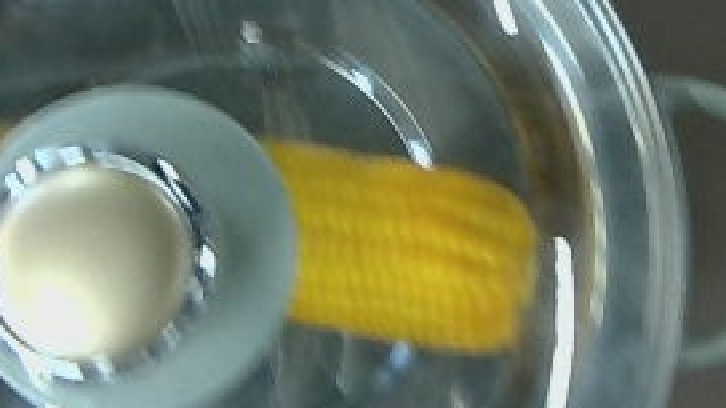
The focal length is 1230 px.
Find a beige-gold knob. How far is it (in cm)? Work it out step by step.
Position in the image: (89, 254)
Edge pixels: (65, 358), (113, 167)
Apparent size = sqrt((113 - 65)^2 + (358 - 167)^2) = 197 px
Real size ≈ 3.4 cm
Depth = focal length * real size / apparent size = 1230 * 3.4 / 197 = 21.2 cm
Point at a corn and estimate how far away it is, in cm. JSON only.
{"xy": [415, 254], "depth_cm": 32.0}
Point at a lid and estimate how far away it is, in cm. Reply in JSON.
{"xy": [166, 121], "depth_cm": 24.4}
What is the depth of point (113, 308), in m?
0.22
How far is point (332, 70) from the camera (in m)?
0.37
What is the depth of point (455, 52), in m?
0.35
